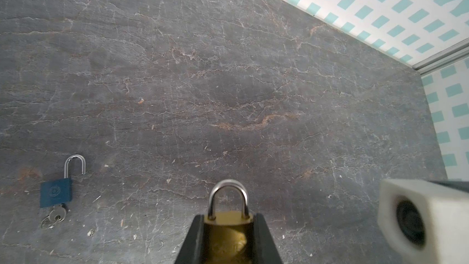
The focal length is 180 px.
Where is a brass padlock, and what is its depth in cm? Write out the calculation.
Pixel: (226, 226)
Edges: (204, 226), (251, 228)
Apparent span = sqrt((251 - 204)^2 + (228 - 226)^2) = 47 px
True span: about 2.1 cm
Depth = focal length * true span / apparent span = 180 * 2.1 / 47 = 8.0 cm
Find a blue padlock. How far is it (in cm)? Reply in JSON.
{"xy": [55, 190], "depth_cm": 19.8}
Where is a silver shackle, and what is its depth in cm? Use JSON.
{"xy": [76, 156], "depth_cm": 21.6}
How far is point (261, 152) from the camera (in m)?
0.31
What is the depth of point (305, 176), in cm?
32.0
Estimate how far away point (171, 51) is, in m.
0.31
